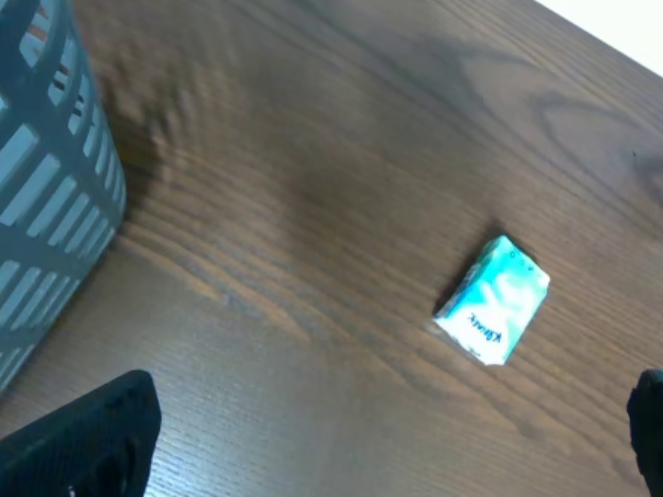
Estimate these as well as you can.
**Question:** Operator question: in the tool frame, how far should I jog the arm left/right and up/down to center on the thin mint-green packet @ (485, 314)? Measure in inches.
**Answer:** right: 2.5 inches / down: 4.9 inches

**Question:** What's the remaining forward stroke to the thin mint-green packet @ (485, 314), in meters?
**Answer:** roughly 0.198 meters

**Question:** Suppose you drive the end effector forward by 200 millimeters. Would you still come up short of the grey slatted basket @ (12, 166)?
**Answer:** no

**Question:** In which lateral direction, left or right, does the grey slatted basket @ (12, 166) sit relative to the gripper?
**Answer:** left

